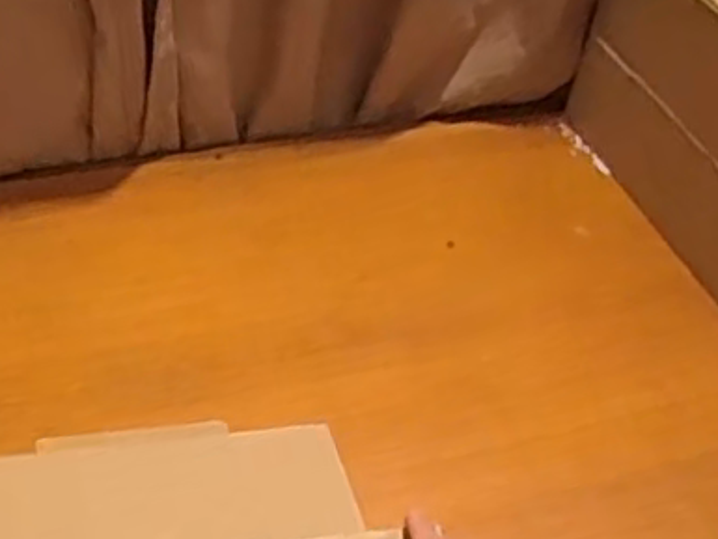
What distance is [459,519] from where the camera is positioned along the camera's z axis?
0.707 metres

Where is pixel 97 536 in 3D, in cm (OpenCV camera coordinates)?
(-16.2, 16.5, 63.9)

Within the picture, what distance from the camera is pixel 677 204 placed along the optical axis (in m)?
0.878

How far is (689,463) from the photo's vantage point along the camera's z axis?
0.758 metres

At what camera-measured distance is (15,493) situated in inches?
25.14

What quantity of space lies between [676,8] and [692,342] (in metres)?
0.254

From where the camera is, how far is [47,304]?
30.47 inches

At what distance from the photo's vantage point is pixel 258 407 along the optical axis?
2.414 ft

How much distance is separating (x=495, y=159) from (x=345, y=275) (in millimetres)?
202

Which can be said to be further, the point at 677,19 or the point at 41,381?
the point at 677,19

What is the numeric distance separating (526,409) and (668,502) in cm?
11.2

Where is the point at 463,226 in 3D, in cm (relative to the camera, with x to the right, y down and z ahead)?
(8.4, -3.5, 88.4)

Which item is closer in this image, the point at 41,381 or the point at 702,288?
the point at 41,381

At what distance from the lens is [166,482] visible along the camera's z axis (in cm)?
67.2

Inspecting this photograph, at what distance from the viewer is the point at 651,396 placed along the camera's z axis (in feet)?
2.620

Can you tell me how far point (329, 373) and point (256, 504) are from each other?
0.401ft

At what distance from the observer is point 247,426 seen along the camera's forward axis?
0.727 metres

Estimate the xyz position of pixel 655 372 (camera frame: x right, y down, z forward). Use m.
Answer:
(0.220, 0.077, 0.814)

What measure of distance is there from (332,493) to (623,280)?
32.1 centimetres

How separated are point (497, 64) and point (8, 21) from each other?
17.14 inches
